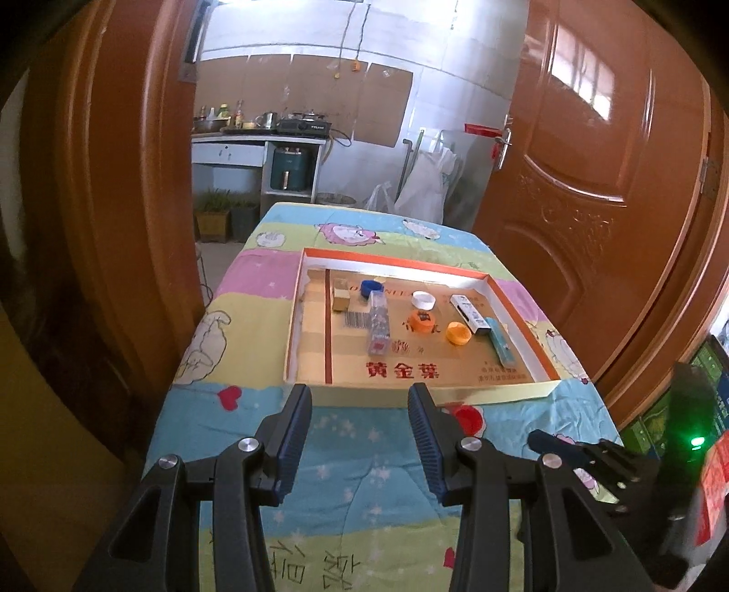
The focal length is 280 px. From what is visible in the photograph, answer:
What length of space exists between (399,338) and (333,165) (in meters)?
1.92

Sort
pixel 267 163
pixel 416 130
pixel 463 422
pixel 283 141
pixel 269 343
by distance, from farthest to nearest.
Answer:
pixel 416 130, pixel 267 163, pixel 283 141, pixel 269 343, pixel 463 422

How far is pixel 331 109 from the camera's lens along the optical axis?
1613mm

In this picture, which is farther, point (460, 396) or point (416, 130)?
point (416, 130)

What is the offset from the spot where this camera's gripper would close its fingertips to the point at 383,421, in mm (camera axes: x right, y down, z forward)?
(18, 53, 98)

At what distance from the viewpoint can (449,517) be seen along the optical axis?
0.17 m

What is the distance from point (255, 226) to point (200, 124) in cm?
84.2

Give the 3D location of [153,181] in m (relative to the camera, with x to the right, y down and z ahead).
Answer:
(-0.154, -0.102, 0.144)

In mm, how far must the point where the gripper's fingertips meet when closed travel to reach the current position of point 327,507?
105

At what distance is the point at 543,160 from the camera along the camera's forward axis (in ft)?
2.21

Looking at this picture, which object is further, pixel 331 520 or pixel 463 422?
pixel 463 422

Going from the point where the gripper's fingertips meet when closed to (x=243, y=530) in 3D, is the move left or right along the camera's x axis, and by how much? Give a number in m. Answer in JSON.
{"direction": "left", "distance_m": 0.026}

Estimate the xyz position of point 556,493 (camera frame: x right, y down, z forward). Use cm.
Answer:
(5.2, 4.7, 5.1)

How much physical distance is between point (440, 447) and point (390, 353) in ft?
0.70

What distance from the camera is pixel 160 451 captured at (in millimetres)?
156

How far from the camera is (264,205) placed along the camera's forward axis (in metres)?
1.62

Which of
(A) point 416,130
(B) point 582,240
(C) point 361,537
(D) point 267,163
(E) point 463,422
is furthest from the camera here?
(A) point 416,130

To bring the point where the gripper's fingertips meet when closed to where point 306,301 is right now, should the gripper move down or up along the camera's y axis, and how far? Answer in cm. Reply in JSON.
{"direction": "up", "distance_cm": 5.5}

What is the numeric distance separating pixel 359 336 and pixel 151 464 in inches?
9.37

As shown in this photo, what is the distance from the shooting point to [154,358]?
193 mm

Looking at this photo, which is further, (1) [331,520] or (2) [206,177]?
(2) [206,177]

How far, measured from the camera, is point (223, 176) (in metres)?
1.64

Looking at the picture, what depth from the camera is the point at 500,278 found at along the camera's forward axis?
1.694ft

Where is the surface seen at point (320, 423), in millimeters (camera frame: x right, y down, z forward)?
(-34, 86, 215)

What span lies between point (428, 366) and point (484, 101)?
7.846ft

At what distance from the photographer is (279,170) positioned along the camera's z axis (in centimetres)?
153.4

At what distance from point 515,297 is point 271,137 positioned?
150.8 centimetres
